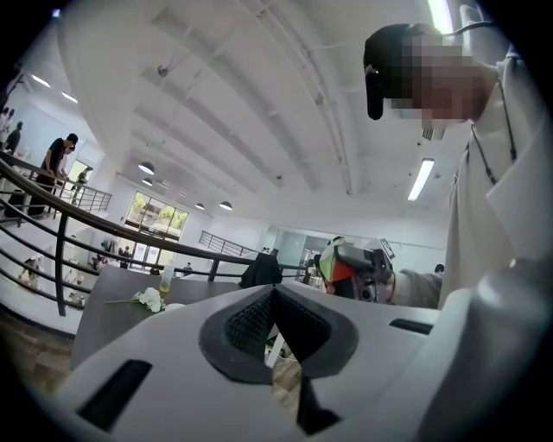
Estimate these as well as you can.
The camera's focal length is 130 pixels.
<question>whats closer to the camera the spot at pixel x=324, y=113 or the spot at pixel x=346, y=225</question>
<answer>spot at pixel x=324, y=113</answer>
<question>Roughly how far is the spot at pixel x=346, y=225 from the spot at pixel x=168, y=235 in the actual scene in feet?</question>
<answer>27.7</answer>
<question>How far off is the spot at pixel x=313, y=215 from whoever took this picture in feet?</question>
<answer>14.0</answer>
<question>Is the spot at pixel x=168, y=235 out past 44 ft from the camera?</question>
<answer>no</answer>
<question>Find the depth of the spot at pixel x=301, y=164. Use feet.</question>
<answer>11.0</answer>
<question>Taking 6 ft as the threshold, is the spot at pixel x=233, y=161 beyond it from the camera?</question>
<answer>yes</answer>
